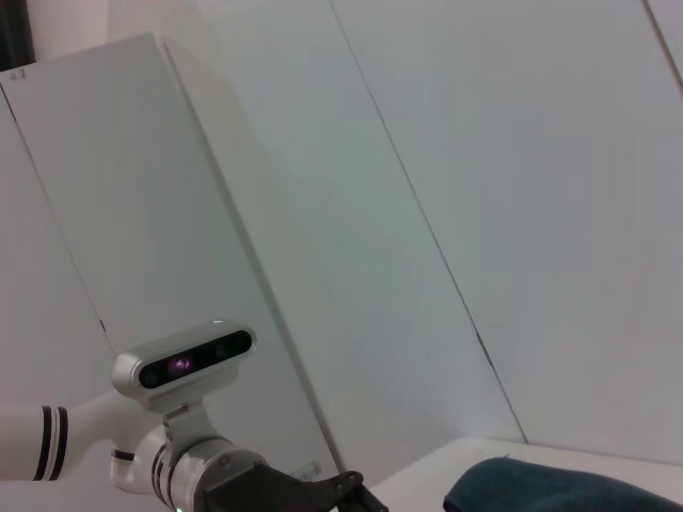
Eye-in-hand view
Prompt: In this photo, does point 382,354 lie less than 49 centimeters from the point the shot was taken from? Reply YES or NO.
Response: NO

